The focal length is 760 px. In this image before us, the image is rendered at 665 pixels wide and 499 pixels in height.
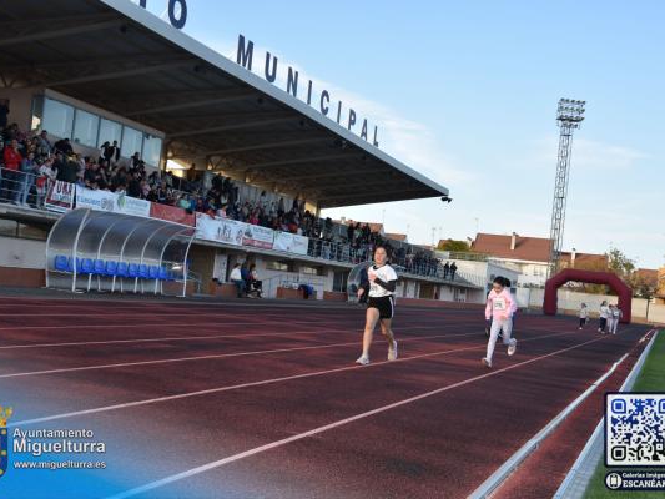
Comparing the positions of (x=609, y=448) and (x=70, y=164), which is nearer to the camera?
(x=609, y=448)

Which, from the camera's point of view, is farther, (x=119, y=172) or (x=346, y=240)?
(x=346, y=240)

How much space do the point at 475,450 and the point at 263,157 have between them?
40386 mm

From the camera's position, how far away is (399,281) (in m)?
60.1

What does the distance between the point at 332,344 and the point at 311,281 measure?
93.9 feet

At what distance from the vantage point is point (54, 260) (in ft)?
80.1

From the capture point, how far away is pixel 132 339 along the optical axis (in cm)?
1320

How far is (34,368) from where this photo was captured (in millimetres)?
9008

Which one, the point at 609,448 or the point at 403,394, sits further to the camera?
the point at 403,394

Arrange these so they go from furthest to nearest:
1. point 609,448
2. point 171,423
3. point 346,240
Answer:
point 346,240
point 171,423
point 609,448

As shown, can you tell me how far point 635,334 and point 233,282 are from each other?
2484 centimetres

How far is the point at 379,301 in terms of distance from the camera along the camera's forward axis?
13.2 meters

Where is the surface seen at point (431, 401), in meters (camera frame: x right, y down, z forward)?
(1.32, 2.04, 10.27)

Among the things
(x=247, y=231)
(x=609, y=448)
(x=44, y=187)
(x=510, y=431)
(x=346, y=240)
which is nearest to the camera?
(x=609, y=448)

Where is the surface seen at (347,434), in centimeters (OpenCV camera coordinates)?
(15, 181, 744)

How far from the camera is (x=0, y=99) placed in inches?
1187

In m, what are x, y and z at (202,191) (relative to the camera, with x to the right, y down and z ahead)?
(-6.39, -2.86, 37.47)

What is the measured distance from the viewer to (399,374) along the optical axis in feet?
41.7

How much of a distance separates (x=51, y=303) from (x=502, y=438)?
44.9 ft

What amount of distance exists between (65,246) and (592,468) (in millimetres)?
20983

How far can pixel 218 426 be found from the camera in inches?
280

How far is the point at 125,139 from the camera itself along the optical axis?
34.6m

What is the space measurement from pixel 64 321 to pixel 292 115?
23287 mm
